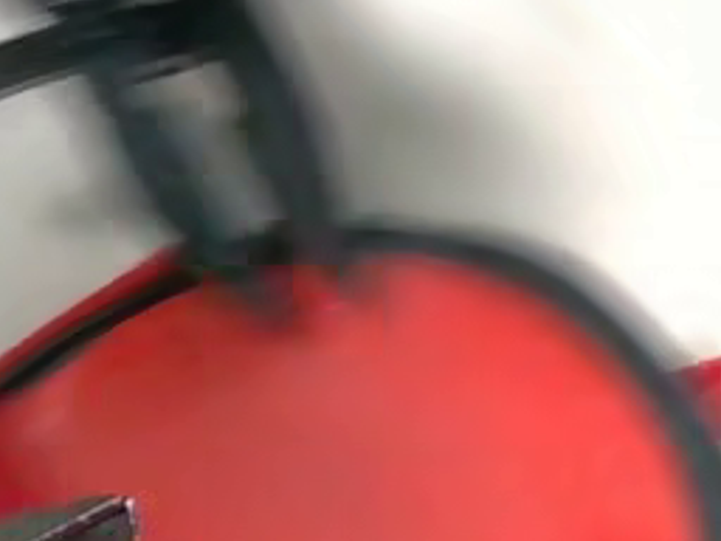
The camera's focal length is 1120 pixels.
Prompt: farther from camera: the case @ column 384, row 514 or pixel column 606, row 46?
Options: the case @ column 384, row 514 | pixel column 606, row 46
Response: pixel column 606, row 46

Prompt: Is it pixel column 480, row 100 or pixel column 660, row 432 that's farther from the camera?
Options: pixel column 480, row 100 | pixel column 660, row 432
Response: pixel column 480, row 100

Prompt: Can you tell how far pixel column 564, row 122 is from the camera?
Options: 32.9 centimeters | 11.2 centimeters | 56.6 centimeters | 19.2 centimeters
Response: 32.9 centimeters

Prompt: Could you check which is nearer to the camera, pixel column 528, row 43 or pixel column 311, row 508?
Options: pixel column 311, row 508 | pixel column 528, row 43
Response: pixel column 311, row 508

